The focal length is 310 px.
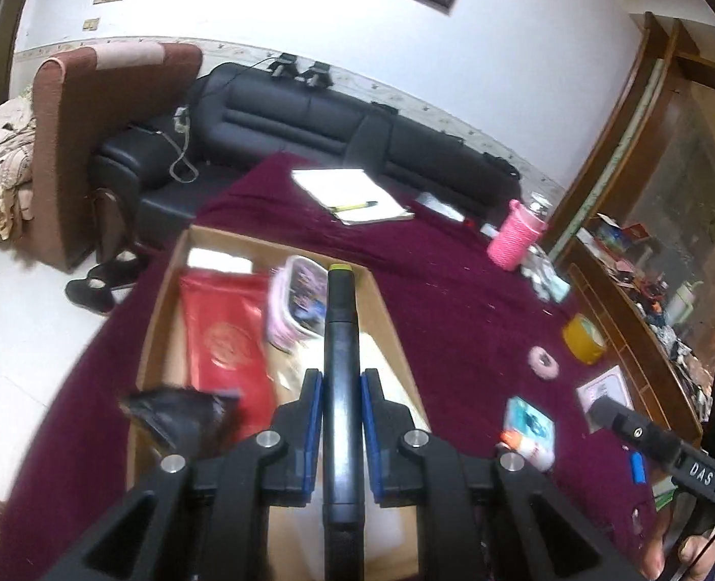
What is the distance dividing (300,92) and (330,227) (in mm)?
1145

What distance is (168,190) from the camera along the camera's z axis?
0.99m

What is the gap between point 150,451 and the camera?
0.14m

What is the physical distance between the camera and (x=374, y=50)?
1272mm

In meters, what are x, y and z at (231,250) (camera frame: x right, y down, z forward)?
(-0.124, -0.040, 0.291)

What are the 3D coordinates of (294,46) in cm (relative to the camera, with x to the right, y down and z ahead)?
(-31.1, -127.9, 124.5)

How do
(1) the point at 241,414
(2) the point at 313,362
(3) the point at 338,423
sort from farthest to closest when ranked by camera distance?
(2) the point at 313,362
(1) the point at 241,414
(3) the point at 338,423

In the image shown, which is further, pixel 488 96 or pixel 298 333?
pixel 488 96

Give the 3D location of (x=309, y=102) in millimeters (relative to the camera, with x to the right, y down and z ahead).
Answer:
(-213, -871, 1243)

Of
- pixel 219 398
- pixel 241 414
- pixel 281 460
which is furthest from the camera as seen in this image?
pixel 241 414

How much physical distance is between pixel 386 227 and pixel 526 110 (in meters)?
1.60

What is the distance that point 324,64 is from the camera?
128.6cm

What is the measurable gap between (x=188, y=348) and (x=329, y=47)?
1.68 m

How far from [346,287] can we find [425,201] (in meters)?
1.28

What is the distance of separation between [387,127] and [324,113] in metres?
0.31

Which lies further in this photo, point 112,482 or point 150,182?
point 150,182

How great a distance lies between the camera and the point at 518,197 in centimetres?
155.6

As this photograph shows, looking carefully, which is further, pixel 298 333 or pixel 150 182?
pixel 150 182

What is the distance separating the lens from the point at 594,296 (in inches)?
44.79

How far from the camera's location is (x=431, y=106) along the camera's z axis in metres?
1.46

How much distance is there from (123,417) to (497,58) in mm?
1991

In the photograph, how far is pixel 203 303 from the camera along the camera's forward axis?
0.23 meters

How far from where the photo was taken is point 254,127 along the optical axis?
49.33 inches
